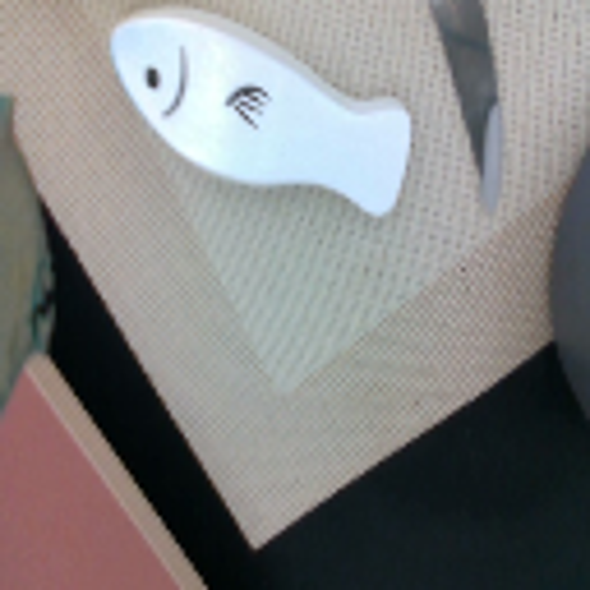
1. In three-dimensional space, how far apart are point [43, 71] and the white toy fish seen at [260, 112]?
7.9cm.
2. What's the distance from my viewpoint to point [228, 394]?
23.2cm.
3. Tell me the distance from the viewpoint to the white toy fish seen at [260, 112].
18.6cm.
4. Point [163, 48] or point [218, 398], which one's closer?
Point [163, 48].
5. Which has the lower depth value, point [523, 269] or point [228, 486]?
Point [523, 269].
6. Quick check: how far is point [163, 48] from point [218, 398]?
10.5cm.
7. Could you estimate how far point [43, 71] is from the camera?
19.9cm.
